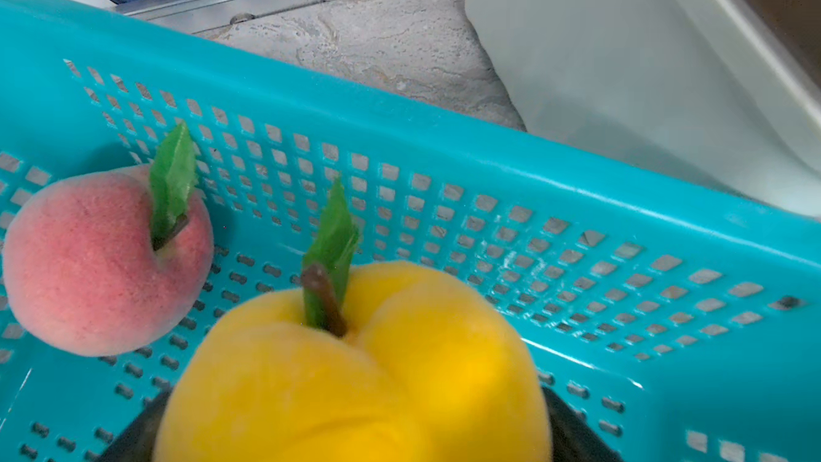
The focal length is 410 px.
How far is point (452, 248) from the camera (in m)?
0.158
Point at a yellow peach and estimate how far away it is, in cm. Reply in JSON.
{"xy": [355, 407], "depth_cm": 6.2}
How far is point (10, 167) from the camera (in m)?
0.176
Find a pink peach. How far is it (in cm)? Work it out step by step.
Position in the image: (106, 272)
Edges: (94, 173), (123, 352)
Apparent size = √((123 − 94)² + (352 − 173)²) = 181 px
True size ≈ 6.6 cm
Distance = focal length × true size ÷ apparent size = 410 × 6.6 ÷ 181 = 15.0 cm
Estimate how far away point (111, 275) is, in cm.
14.6
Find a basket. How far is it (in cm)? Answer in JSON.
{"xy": [35, 23], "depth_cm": 14.5}
